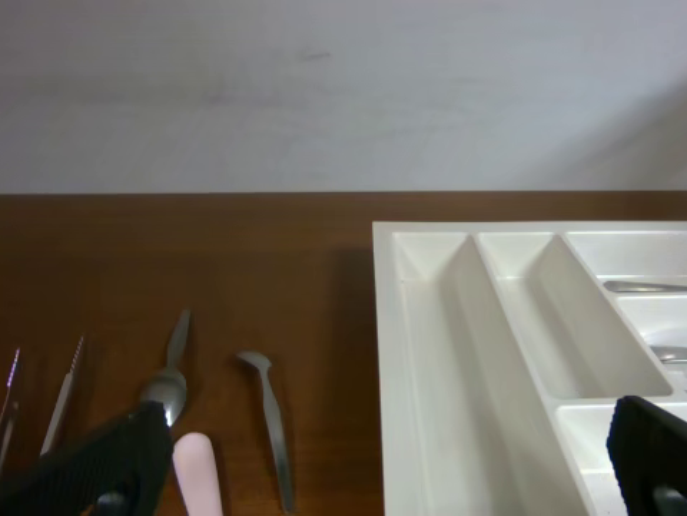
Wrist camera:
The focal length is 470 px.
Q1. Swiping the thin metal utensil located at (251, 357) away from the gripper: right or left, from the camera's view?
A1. left

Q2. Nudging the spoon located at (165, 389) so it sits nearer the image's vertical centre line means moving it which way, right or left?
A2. right

